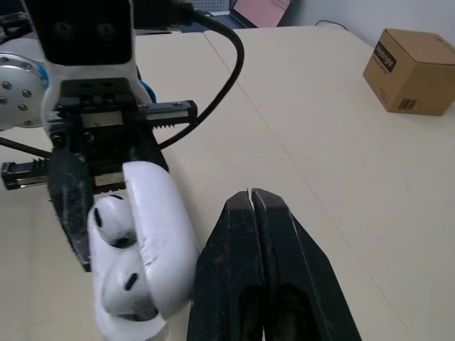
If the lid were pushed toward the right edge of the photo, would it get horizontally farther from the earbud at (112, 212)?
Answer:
yes
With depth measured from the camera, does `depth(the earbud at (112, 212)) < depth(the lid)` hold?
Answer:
yes
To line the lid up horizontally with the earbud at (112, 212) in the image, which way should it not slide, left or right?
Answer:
right
